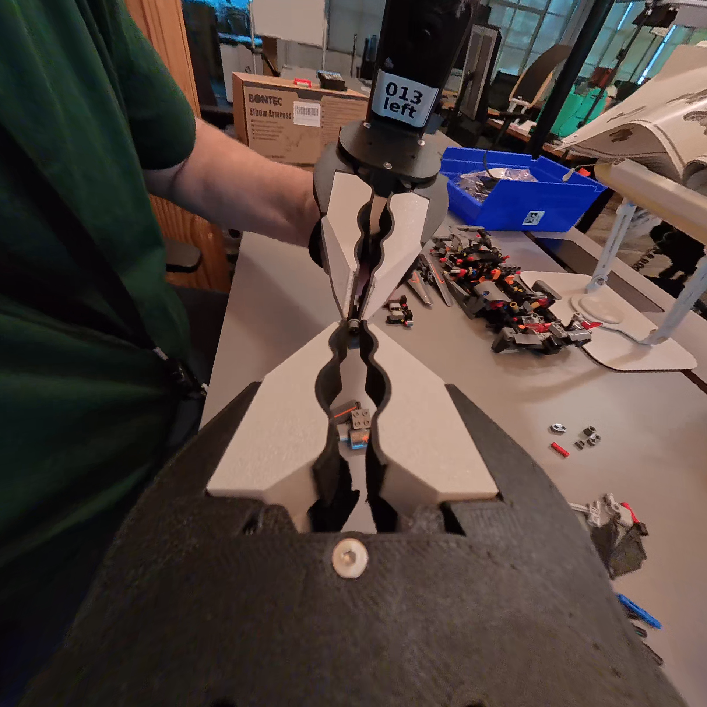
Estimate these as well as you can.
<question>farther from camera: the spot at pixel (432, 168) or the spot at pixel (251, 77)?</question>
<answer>the spot at pixel (251, 77)</answer>
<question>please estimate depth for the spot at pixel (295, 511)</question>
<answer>72 mm</answer>
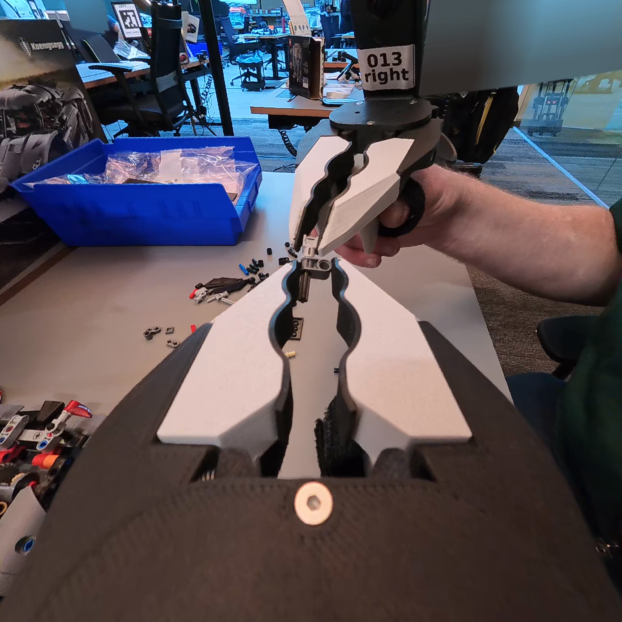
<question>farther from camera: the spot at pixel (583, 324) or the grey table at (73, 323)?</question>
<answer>the spot at pixel (583, 324)</answer>
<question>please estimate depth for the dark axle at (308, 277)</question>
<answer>142 mm</answer>
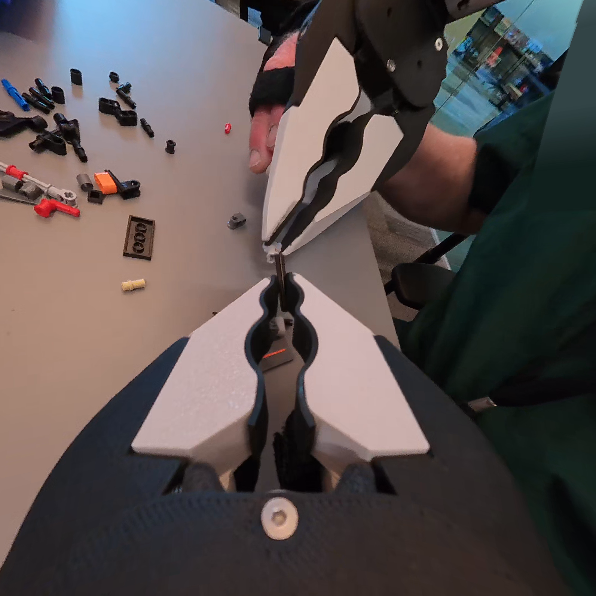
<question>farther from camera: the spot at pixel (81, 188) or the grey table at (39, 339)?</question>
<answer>the spot at pixel (81, 188)</answer>
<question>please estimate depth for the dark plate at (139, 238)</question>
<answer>191 mm</answer>
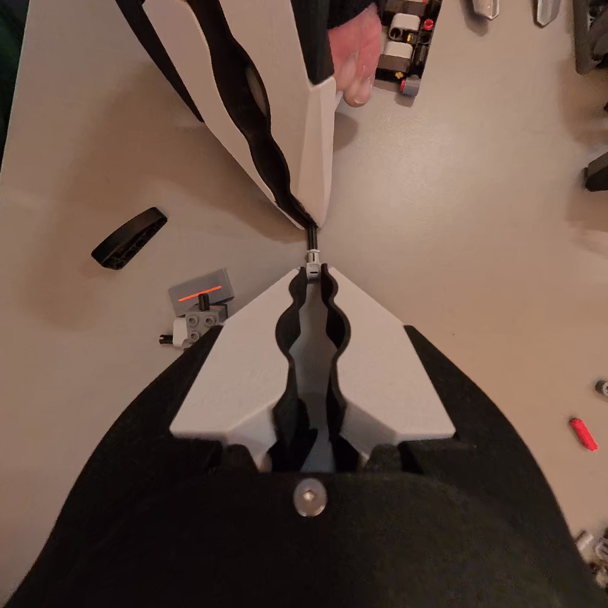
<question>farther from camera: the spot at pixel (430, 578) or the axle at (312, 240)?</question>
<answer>the axle at (312, 240)</answer>
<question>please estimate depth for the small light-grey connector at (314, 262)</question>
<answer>151 mm</answer>
